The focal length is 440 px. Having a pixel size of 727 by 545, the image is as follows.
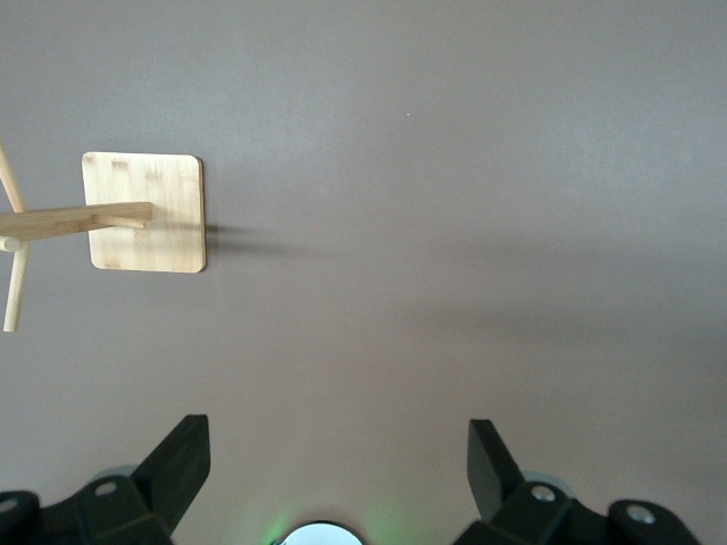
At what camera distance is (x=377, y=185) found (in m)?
0.592

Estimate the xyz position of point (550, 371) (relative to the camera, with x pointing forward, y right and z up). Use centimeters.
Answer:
(63.9, 26.7, -13.8)

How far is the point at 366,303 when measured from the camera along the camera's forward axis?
62.6 centimetres

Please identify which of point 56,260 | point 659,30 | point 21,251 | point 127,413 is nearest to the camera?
point 21,251

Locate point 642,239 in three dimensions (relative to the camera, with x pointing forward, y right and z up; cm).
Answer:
(59.7, 37.6, 5.2)

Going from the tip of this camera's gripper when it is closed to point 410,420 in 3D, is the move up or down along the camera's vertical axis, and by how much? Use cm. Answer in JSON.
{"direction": "down", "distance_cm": 15.3}

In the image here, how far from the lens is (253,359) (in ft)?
2.130

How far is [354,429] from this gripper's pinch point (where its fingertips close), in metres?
0.531

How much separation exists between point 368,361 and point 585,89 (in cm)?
46.6

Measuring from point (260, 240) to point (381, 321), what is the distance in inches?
8.05

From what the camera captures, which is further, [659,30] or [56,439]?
[56,439]

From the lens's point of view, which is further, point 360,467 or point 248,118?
point 360,467

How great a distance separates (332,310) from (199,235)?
0.692 feet

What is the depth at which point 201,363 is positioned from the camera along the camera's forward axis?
65.3 cm

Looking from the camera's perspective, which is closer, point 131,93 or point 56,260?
point 131,93

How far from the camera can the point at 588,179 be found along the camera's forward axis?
0.583 metres

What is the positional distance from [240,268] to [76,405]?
1.139 feet

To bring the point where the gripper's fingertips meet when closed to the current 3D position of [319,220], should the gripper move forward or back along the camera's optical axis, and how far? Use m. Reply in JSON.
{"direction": "forward", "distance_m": 0.440}

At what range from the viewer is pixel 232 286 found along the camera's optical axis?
628 millimetres

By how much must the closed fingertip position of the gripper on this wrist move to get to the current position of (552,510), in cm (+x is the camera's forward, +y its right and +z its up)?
(-6.5, 5.3, 0.9)

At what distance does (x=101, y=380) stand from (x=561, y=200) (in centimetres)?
71.9

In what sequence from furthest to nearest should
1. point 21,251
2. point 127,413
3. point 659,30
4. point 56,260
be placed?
point 127,413 > point 56,260 > point 659,30 > point 21,251

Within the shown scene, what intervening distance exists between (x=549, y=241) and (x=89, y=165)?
632 mm

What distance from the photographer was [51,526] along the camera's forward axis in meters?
0.101

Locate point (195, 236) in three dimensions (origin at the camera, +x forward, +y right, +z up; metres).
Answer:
(0.605, -0.236, 0.056)

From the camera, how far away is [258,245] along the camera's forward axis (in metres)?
0.614

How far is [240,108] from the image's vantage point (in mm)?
577
